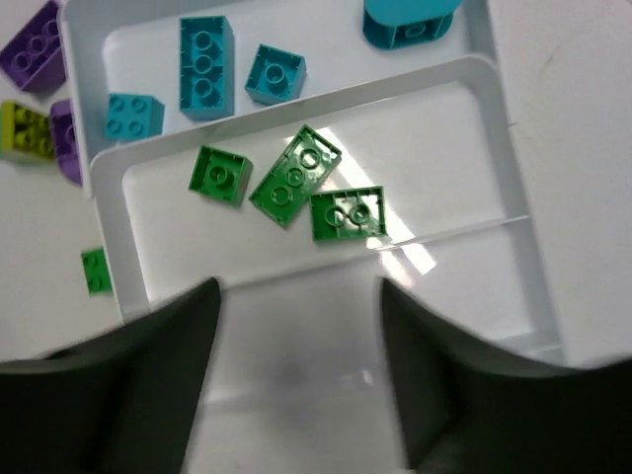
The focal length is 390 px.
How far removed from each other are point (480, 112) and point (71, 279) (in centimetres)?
31.9

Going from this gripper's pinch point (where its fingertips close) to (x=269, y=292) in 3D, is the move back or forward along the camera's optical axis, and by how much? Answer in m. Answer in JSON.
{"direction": "forward", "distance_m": 0.124}

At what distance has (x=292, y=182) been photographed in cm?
26.4

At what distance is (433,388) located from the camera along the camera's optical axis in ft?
0.264

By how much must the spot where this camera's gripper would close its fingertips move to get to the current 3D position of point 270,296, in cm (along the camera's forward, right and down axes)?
(12.4, -2.6, 2.1)

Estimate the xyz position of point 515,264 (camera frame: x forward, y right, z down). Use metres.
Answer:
(0.261, 0.136, 0.014)

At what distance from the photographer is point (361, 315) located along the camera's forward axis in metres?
0.269

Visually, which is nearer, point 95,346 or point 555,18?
point 95,346

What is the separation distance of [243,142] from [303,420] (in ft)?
0.657

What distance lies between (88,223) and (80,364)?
0.260 metres

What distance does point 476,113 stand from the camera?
262 mm

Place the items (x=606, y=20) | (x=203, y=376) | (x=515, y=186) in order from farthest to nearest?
(x=606, y=20), (x=515, y=186), (x=203, y=376)

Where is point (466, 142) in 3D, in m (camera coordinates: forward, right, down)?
(0.263, 0.103, -0.068)

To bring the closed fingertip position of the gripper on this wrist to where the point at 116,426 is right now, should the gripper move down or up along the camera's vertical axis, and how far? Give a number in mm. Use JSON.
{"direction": "down", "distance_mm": 18}

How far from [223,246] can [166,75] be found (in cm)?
13.3

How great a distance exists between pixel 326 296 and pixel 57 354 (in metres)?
0.202

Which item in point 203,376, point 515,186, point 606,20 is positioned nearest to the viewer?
point 203,376

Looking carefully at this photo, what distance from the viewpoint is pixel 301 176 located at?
264mm

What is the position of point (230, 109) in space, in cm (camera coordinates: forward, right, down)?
(26.7, -5.9, -9.3)

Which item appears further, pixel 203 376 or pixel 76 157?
pixel 76 157

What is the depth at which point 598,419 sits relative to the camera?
0.039m

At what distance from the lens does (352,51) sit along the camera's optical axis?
0.889 ft

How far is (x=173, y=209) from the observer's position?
0.912 ft

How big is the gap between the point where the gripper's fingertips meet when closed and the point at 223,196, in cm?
13.1

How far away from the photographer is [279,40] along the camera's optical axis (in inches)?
10.82

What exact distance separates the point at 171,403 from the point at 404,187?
21.0 cm

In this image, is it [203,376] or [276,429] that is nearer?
[203,376]
